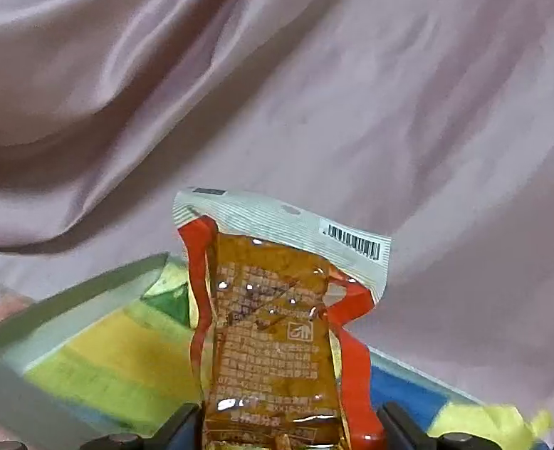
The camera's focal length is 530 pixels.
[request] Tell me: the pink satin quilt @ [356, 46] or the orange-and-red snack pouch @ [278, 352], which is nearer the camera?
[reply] orange-and-red snack pouch
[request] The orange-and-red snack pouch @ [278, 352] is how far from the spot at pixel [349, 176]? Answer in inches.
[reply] 13.4
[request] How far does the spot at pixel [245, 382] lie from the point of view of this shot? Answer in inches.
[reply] 5.5
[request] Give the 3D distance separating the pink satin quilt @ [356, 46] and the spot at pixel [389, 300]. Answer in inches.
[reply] 9.4
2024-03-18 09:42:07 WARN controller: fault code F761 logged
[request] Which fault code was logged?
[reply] The logged fault code was F761.
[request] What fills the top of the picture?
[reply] It is a draped, shiny pinkish fabric.
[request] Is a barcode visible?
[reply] Yes, there is one.
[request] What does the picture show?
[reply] A sealed packet with brown contents and red edges is held up by a gripper in front of pinkish cloth and a colourful surface.
